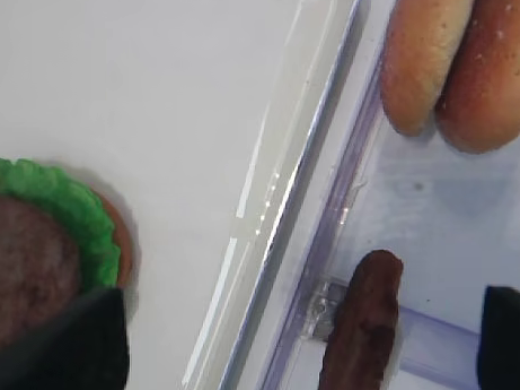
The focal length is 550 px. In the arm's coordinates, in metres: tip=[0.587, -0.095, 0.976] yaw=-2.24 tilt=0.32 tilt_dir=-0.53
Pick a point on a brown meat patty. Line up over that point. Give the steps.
Brown meat patty: at (9, 260)
Where the gripper would land: (315, 233)
Offset right in the picture ≈ -0.146 m
Offset up in the picture ≈ -0.009 m
Picture right, in the arm's axes = (cos(yaw), sin(yaw)) = (cos(-2.24), sin(-2.24)) = (-0.620, -0.784)
Picture up, in the arm's axes = (-sin(yaw), cos(yaw)) = (0.784, -0.620)
Move = offset right × picture right + offset up × picture up = -0.146 × (-0.620, -0.784) + (-0.009) × (0.784, -0.620) = (0.083, 0.120) m
Goal = tip + move = (0.587, -0.095) + (0.083, 0.120) = (0.670, 0.025) m
Distance to move = √(0.083² + 0.120²) = 0.146 m
Already lined up (within 0.02 m)? 0.146 ≥ 0.02, so no
